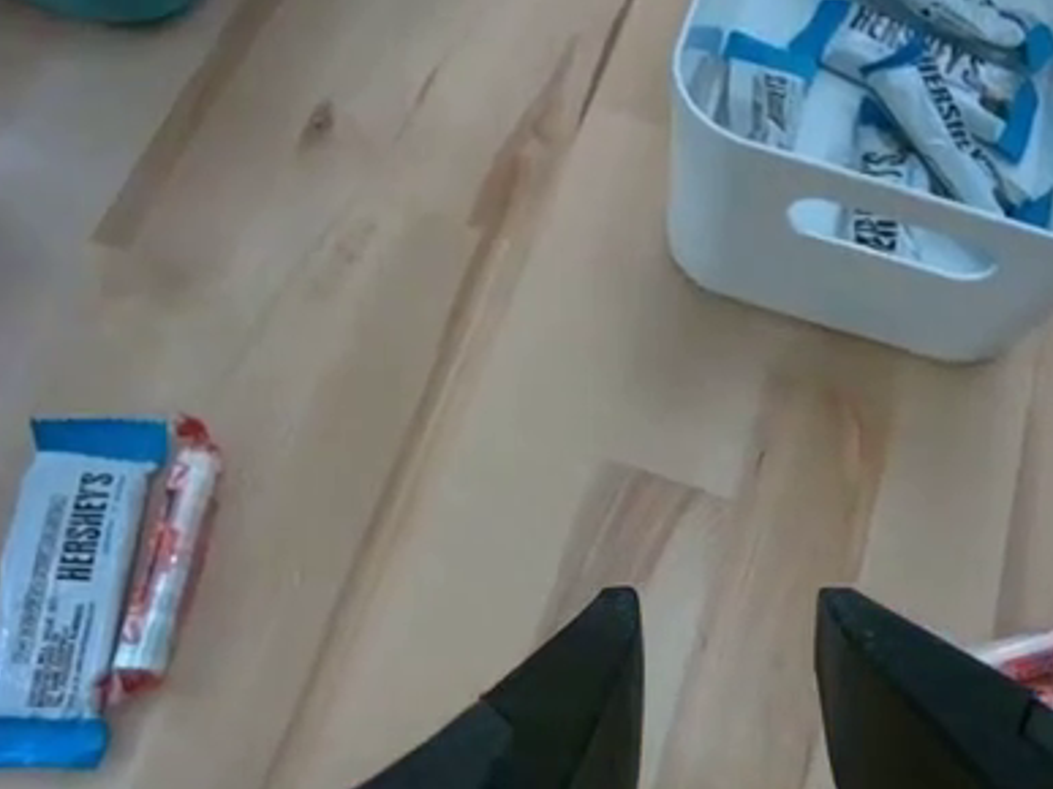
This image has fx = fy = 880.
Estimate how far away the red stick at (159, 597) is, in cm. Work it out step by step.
Actual size ≈ 7.6 cm
Opposite edges: (135, 693), (204, 424)
Size in the image = √((204 - 135)² + (693 - 424)²) = 278 px
Depth = focal length · actual size / size in the image = 880 · 7.6 / 278 = 24.1 cm
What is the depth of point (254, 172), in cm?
29.0
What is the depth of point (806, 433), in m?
0.280
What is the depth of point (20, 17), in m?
0.300
